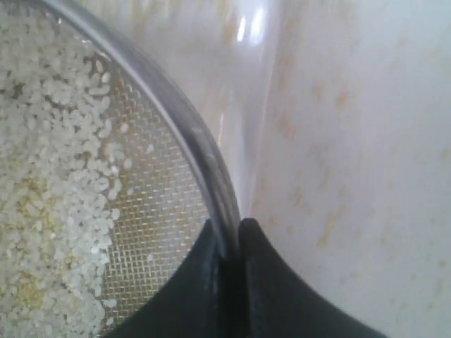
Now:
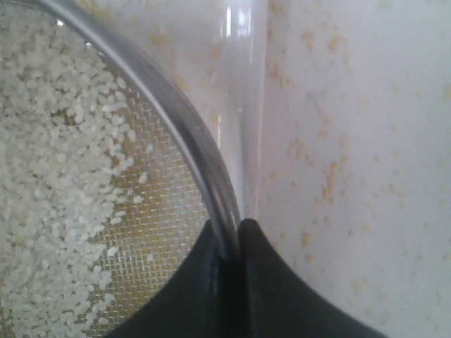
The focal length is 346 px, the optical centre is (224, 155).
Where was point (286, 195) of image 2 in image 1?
[283, 239]
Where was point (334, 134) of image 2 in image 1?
[332, 186]
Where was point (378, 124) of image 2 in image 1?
[373, 180]
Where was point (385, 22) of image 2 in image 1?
[386, 87]
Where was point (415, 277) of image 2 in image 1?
[399, 323]
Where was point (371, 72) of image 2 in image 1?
[369, 133]
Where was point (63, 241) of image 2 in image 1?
[69, 270]
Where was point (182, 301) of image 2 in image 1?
on the gripper
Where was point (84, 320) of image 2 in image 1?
out of view
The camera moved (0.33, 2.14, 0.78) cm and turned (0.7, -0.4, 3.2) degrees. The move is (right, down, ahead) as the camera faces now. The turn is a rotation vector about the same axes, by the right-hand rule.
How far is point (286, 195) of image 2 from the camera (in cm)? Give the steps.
Match in image 1: (283, 239)
Lens distortion: small
Without the rotation = (283, 239) rotated by (-0.7, 0.4, -3.2) degrees = (290, 240)
Shift in y = 240 - 195 = 45 px
Pixels from centre = 240 - 155 = 85 px
Depth = (focal length × move down - pixels from centre × move ahead) / shift = (346 × 2.14 - 85 × 0.78) / 45 = (740.44 - 66.3) / 45 = 674.14 / 45 = 15.0 cm
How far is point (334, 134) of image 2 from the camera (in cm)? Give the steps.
Match in image 1: (332, 186)
Lens distortion: small
Without the rotation = (332, 186) rotated by (-0.7, 0.4, -3.2) degrees = (336, 184)
Shift in y = 184 - 134 = 50 px
Pixels from centre = 184 - 155 = 29 px
Depth = (focal length × move down - pixels from centre × move ahead) / shift = (346 × 2.14 - 29 × 0.78) / 50 = (740.44 - 22.62) / 50 = 717.82 / 50 = 14.4 cm
